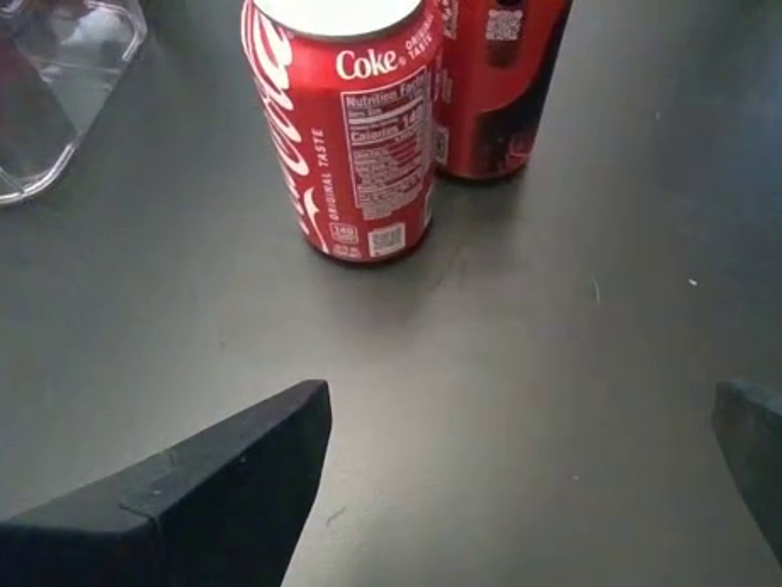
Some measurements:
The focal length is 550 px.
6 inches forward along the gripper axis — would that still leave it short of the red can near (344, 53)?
No
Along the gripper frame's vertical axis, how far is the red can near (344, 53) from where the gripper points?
Up by 2.8 inches
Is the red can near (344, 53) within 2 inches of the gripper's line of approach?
No
